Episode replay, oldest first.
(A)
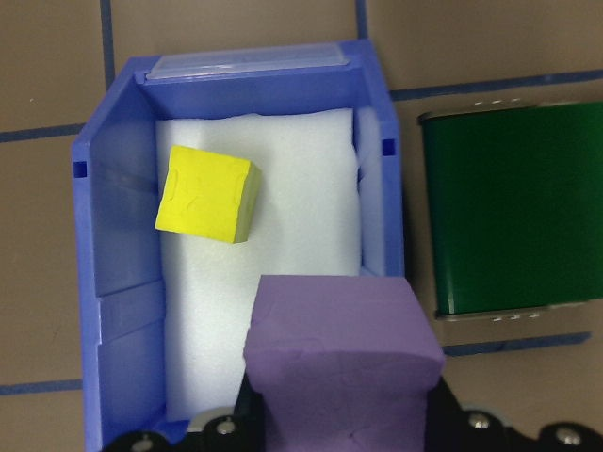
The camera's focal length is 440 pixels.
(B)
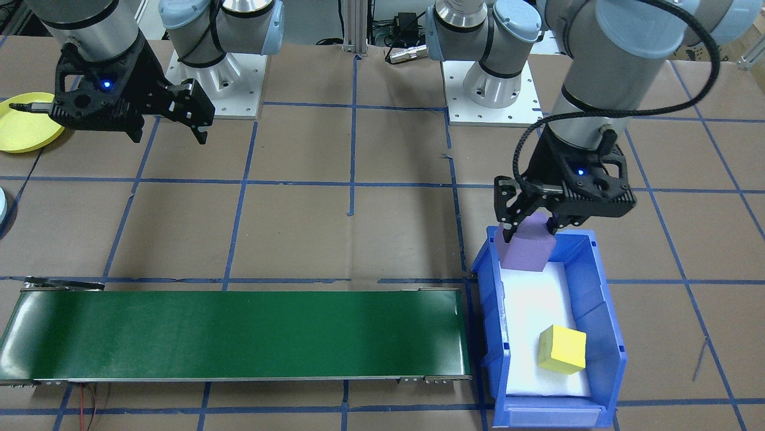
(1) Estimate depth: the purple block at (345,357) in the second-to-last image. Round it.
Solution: 13 cm
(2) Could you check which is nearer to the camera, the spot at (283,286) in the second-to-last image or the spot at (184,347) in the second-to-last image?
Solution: the spot at (283,286) in the second-to-last image
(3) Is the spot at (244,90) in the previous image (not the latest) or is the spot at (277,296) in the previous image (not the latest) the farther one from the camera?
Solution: the spot at (244,90) in the previous image (not the latest)
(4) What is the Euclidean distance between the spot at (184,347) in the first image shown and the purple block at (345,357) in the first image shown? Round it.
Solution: 28 cm
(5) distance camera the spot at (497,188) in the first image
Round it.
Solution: 33 cm
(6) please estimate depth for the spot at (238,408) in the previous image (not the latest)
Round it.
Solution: 12 cm
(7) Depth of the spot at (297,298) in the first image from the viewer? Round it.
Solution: 16 cm
